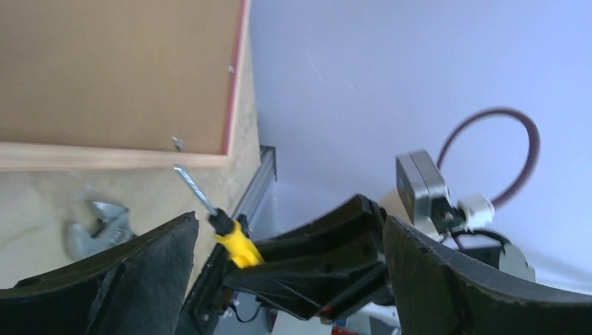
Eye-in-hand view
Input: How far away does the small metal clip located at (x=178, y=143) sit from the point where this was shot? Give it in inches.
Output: About 13.5 in.
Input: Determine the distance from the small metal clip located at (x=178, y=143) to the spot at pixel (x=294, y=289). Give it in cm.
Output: About 19.6 cm.
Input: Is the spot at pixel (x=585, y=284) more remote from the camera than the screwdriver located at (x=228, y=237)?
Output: Yep.
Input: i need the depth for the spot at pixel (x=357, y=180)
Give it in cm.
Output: About 73.1 cm.
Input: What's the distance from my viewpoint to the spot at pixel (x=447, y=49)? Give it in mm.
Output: About 529 mm.
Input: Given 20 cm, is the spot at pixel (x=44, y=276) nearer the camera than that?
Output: Yep.
